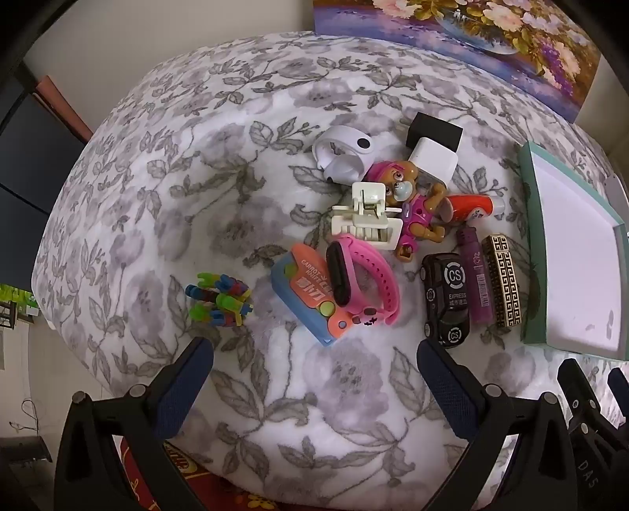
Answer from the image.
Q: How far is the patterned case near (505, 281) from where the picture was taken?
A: about 152 millimetres
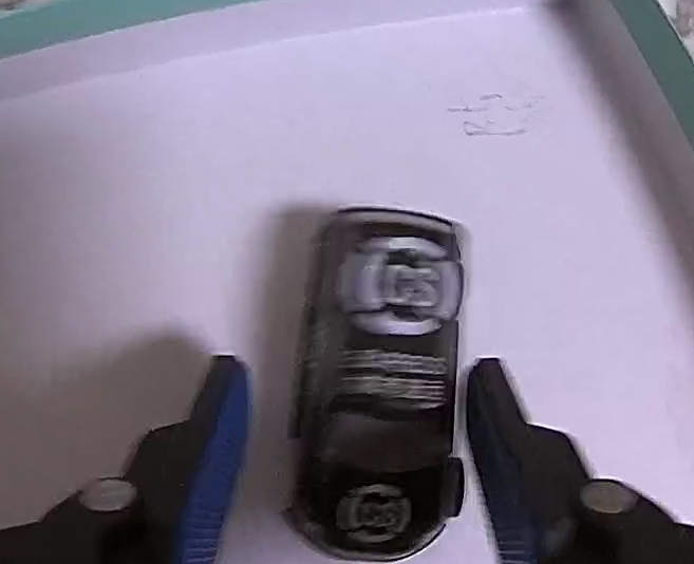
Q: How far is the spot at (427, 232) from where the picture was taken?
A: about 124 millimetres
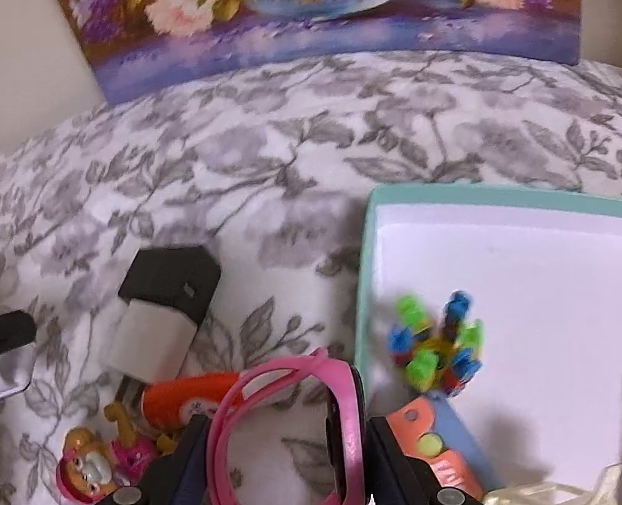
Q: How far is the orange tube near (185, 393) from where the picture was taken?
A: about 162 millimetres
